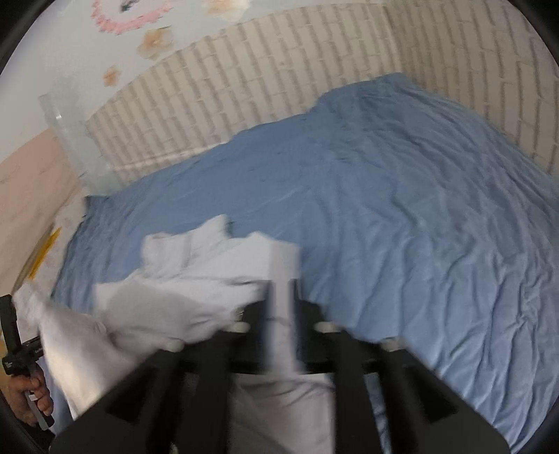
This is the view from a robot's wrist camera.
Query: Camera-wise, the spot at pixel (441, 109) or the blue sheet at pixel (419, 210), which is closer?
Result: The blue sheet at pixel (419, 210).
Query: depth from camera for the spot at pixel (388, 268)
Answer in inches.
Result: ~11.4 inches.
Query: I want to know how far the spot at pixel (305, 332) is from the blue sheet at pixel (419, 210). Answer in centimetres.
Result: ~36.7 centimetres.
